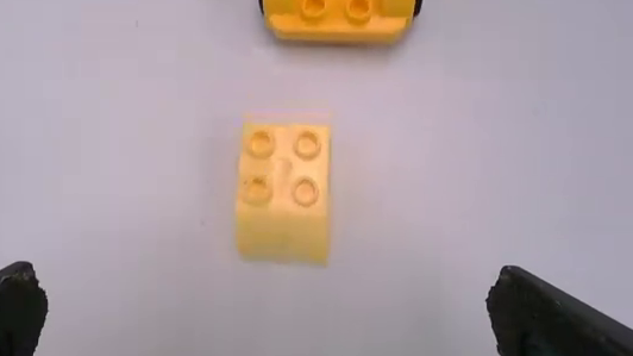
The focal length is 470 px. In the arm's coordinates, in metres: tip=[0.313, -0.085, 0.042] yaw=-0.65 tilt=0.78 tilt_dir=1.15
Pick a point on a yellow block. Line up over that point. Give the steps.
Yellow block: pixel (282, 210)
Going straight down, the gripper lands at: (313, 279)
Offset right in the image ~ -0.006 m
Offset up in the image ~ 0.023 m
Image right, in the arm's axes = (cos(yaw), sin(yaw)) = (cos(-0.65), sin(-0.65)) = (0.796, -0.605)
Image up, in the arm's axes = (-sin(yaw), cos(yaw)) = (0.605, 0.796)
Move = offset right * image right + offset up * image up = -0.006 * (0.796, -0.605) + 0.023 * (0.605, 0.796) = (0.009, 0.022) m
New position = tip + move = (0.313, -0.085) + (0.009, 0.022) = (0.322, -0.063) m
Length of the move = sqrt(0.009**2 + 0.022**2) = 0.024 m
Lined up to begin with (within 0.02 m)? 0.024 >= 0.02, so no
